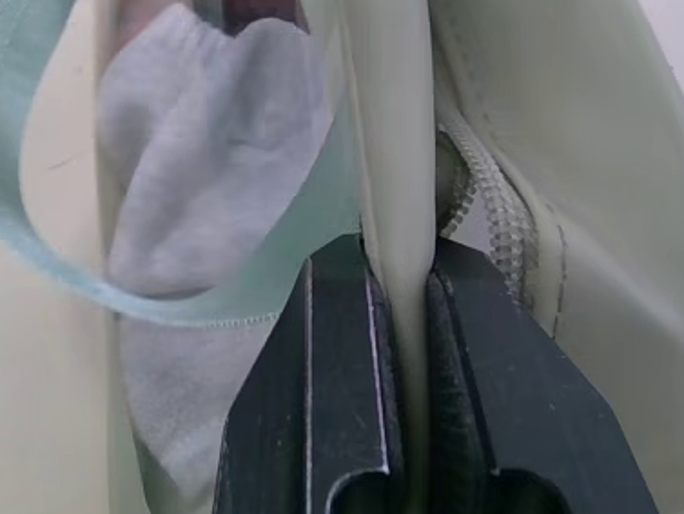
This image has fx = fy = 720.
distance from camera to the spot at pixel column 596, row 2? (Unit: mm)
Depth: 110 millimetres.
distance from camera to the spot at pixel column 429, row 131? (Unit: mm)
Depth: 84 millimetres.
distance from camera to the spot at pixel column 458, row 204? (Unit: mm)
Depth: 95 millimetres.
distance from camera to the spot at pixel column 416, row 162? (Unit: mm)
Depth: 82 millimetres.
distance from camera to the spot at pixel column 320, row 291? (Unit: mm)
Depth: 74 millimetres.
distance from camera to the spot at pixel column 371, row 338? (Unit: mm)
Depth: 68 millimetres.
